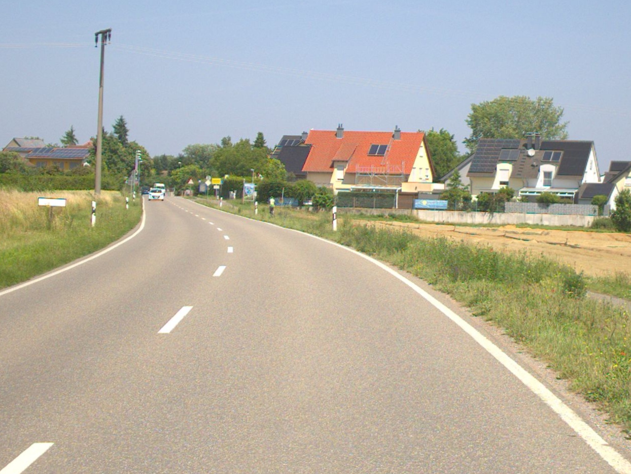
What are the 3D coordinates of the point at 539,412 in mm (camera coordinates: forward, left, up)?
(11799, -1525, -1184)

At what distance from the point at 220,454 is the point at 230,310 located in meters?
11.8

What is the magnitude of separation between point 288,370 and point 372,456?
477 cm

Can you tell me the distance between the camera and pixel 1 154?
3030 inches

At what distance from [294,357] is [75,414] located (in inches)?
162

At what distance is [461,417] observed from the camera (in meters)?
11.8

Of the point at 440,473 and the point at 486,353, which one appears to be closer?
the point at 440,473

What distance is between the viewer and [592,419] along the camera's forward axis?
1141cm

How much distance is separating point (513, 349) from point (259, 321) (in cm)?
443

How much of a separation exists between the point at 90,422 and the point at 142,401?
46.9 inches

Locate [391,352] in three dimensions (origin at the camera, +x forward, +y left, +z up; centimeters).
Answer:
(1615, -70, -106)

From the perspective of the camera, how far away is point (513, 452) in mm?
10085

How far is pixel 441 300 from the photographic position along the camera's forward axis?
77.8ft

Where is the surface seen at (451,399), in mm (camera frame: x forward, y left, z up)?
(12609, -986, -1171)

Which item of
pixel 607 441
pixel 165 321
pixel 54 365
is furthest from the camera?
pixel 165 321

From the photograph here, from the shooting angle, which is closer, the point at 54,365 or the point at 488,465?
the point at 488,465

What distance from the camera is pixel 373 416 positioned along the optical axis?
1163 cm

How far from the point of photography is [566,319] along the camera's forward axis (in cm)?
1904

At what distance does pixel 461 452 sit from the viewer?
1010 cm

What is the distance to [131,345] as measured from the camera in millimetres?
17117

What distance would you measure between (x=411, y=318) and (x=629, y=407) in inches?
339

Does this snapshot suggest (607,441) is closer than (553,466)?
No

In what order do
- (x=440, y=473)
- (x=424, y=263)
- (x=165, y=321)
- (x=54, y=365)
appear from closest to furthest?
(x=440, y=473)
(x=54, y=365)
(x=165, y=321)
(x=424, y=263)
